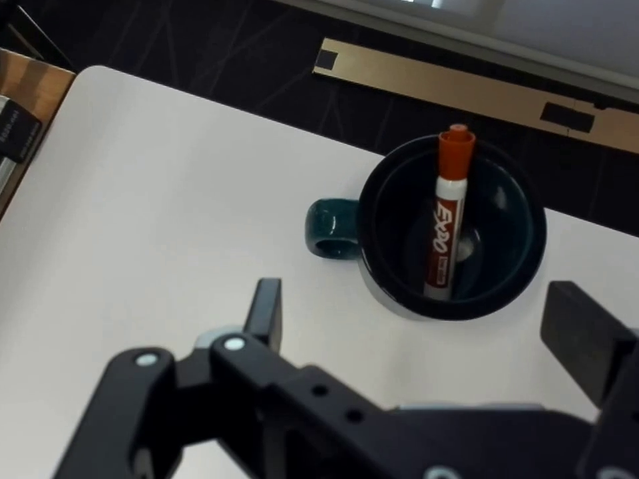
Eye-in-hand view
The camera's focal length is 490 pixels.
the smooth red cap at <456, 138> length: 3.0 centimetres
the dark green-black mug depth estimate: 26.9 centimetres
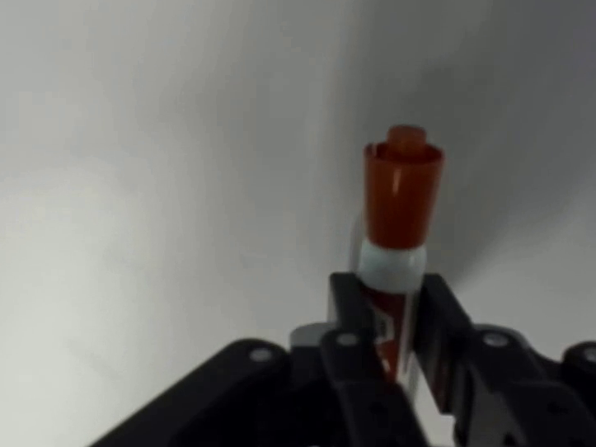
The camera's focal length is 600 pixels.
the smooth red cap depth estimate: 14.5 centimetres
